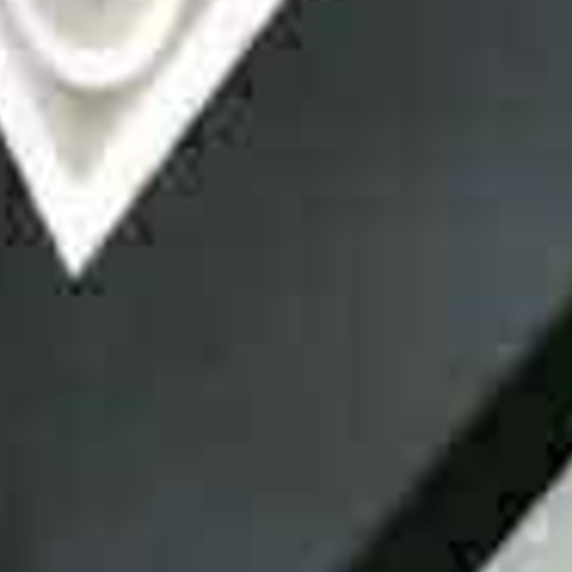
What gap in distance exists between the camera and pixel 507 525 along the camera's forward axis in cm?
21.6

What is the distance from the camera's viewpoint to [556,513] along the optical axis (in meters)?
0.208

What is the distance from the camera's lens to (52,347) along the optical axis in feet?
0.635

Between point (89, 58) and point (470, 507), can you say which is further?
point (470, 507)

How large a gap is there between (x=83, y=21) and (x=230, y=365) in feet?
0.194

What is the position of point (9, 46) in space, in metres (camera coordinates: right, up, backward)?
(-0.042, 0.020, -0.143)

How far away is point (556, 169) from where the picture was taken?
0.202 meters

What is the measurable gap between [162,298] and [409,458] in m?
0.056

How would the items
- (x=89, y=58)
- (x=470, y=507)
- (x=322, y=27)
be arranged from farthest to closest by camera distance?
(x=470, y=507) > (x=322, y=27) > (x=89, y=58)

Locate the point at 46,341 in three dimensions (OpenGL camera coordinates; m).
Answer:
(-0.048, -0.006, -0.193)

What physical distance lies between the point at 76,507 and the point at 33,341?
0.075 feet

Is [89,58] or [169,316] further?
[169,316]

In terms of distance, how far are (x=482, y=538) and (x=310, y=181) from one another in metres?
0.059

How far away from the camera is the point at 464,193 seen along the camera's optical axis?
20.1 cm

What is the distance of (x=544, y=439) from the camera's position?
0.701 feet

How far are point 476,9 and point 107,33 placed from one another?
0.252ft

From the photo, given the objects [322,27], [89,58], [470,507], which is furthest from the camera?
[470,507]

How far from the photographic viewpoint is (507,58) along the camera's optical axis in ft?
0.644

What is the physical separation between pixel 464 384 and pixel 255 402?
0.142 feet

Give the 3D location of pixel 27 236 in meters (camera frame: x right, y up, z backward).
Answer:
(-0.051, 0.005, -0.188)

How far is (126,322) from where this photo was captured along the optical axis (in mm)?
195

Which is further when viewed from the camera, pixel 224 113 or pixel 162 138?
pixel 224 113

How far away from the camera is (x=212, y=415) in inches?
7.96
